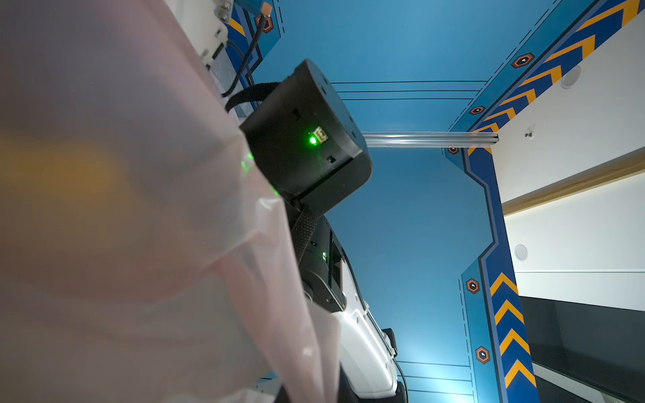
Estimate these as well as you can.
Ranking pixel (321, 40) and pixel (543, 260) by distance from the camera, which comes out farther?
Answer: pixel (543, 260)
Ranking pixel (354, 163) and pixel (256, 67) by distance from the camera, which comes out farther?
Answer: pixel (256, 67)
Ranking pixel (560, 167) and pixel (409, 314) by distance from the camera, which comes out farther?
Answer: pixel (560, 167)
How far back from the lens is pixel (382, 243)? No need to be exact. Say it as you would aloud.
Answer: eighty-five centimetres
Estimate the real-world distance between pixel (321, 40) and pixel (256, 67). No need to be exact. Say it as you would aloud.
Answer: twenty-one centimetres
